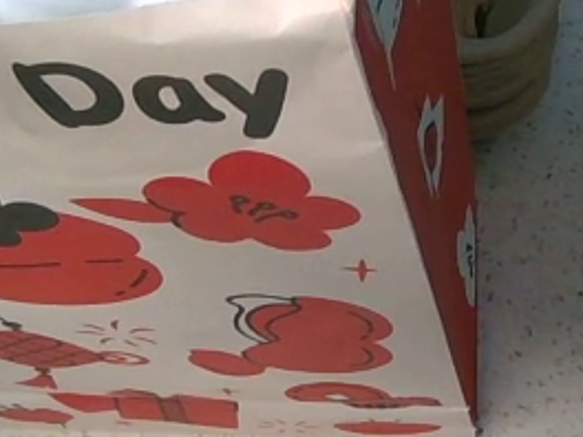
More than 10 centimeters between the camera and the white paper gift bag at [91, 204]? Yes
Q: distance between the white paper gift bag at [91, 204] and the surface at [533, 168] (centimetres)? 25.9 centimeters
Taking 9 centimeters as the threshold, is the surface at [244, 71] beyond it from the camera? Yes
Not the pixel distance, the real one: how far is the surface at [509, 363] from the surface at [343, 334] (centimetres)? 14.4 centimeters
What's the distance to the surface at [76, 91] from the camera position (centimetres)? 13.5 centimeters
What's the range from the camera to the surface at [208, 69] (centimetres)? 12.6 centimeters
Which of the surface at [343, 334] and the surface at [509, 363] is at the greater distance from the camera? The surface at [509, 363]
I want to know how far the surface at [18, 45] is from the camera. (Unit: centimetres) 12.5 centimeters
